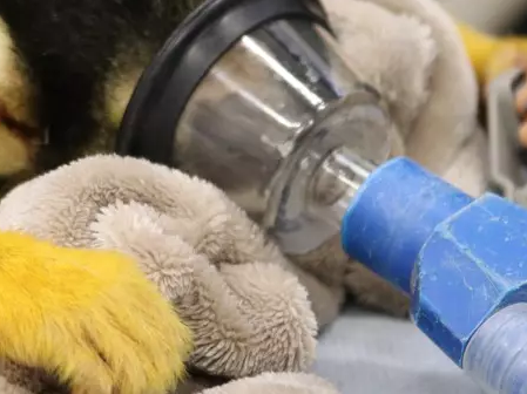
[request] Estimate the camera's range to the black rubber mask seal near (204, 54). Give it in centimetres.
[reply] Roughly 25.5cm from the viewpoint.
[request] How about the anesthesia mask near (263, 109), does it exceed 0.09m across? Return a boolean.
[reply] False
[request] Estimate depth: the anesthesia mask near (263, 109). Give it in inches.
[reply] It's about 10.3in away.
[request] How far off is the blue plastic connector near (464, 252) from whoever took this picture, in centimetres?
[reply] I'd estimate 23.2cm.
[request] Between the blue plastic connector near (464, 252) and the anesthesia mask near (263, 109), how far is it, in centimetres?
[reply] Best guess: 4.6cm.
